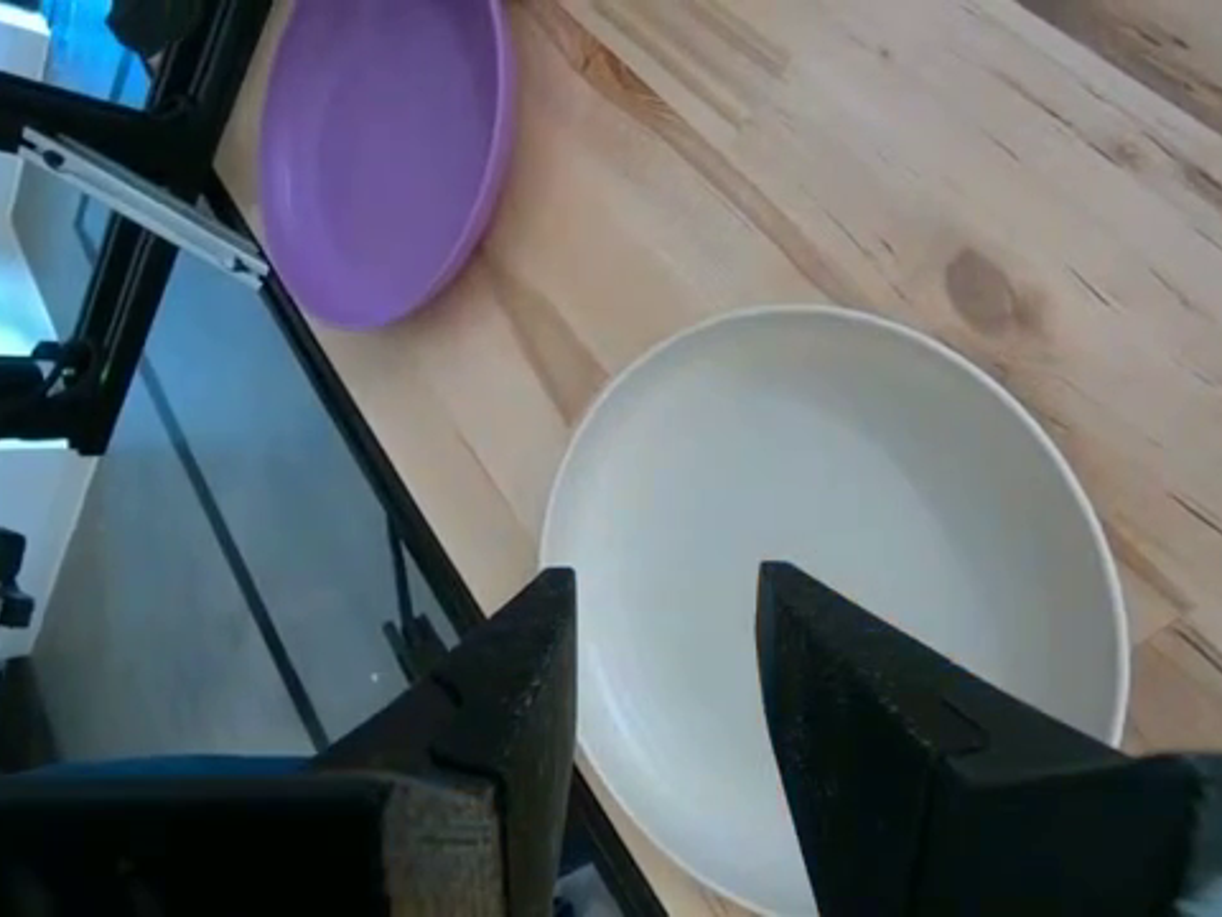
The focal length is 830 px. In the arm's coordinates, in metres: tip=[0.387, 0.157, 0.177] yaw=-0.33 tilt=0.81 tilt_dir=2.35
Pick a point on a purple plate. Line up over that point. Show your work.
Purple plate: pixel (388, 115)
Where the gripper would land: (1039, 517)
Error right in the picture ≈ -0.308 m
Error up in the picture ≈ 0.190 m
Picture right, in the arm's axes = (cos(yaw), sin(yaw)) = (cos(-0.33), sin(-0.33)) = (0.946, -0.324)
Picture up, in the arm's axes = (-sin(yaw), cos(yaw)) = (0.324, 0.946)
Move = error right × picture right + error up × picture up = -0.308 × (0.946, -0.324) + 0.190 × (0.324, 0.946) = (-0.230, 0.280) m
Goal = tip + move = (0.387, 0.157) + (-0.230, 0.280) = (0.157, 0.437) m
Distance to move = √((-0.230)² + 0.280²) = 0.362 m
Lined up before moving (within 0.02 m)? 0.362 ≥ 0.02, so no
